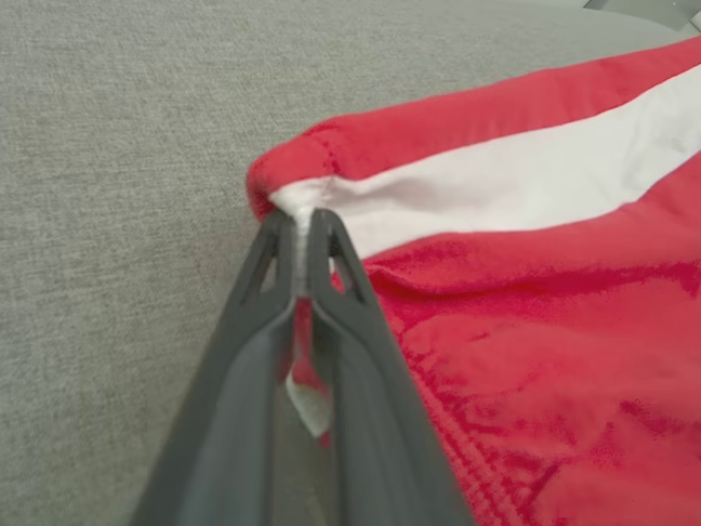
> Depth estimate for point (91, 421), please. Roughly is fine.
About 11 centimetres
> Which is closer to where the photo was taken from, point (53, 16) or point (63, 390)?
Point (63, 390)
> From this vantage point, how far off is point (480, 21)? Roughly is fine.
About 32 centimetres
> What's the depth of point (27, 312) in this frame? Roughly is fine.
About 11 centimetres
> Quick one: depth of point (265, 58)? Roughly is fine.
About 20 centimetres
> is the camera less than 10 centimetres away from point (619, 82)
No
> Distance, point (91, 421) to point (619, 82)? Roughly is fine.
About 23 centimetres
